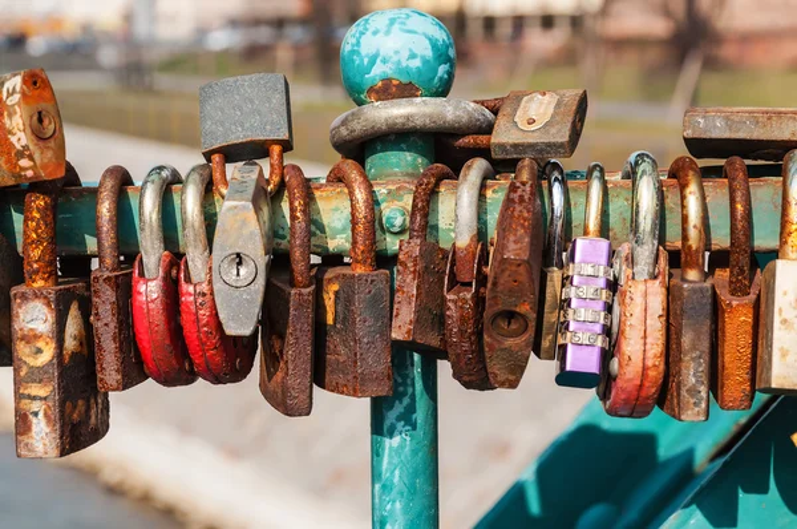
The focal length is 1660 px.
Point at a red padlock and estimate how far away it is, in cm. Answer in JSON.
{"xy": [157, 290], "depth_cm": 59.1}
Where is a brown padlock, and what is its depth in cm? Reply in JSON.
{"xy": [53, 347], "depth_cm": 59.6}
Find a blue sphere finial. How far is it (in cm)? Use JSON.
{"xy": [397, 56], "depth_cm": 61.8}
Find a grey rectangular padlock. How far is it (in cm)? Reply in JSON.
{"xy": [246, 116], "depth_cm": 61.8}
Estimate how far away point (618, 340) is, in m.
0.58
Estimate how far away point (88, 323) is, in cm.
61.0
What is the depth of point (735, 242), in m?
0.58
